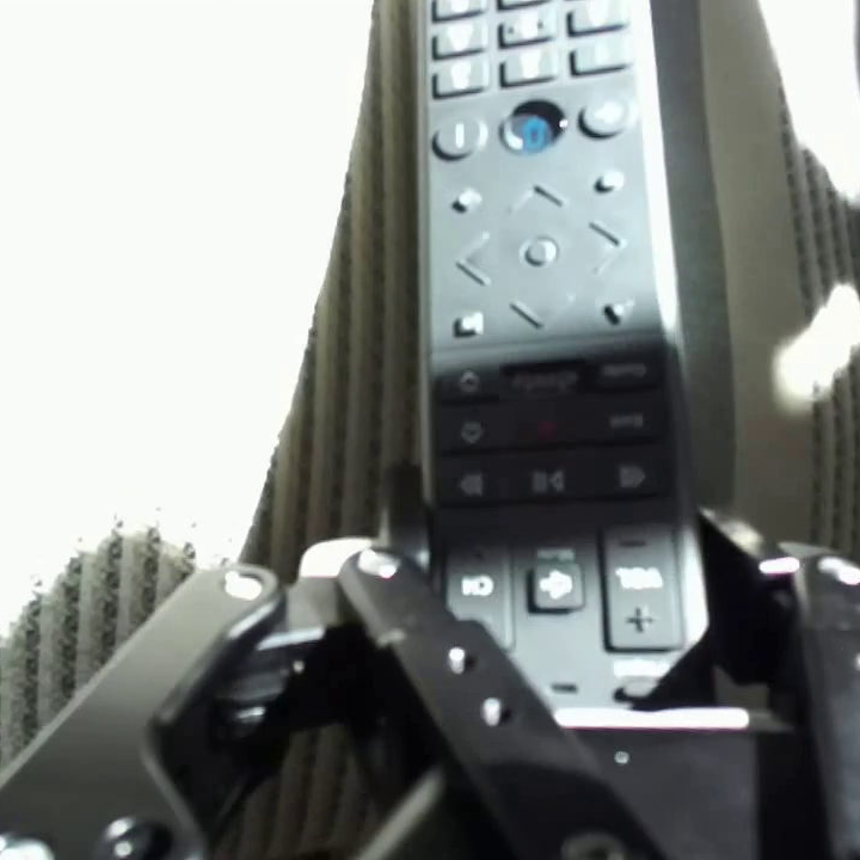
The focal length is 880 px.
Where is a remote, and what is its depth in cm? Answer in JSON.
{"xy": [564, 547], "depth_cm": 13.7}
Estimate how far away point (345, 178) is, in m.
0.189
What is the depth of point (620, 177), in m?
0.152
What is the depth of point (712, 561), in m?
0.137
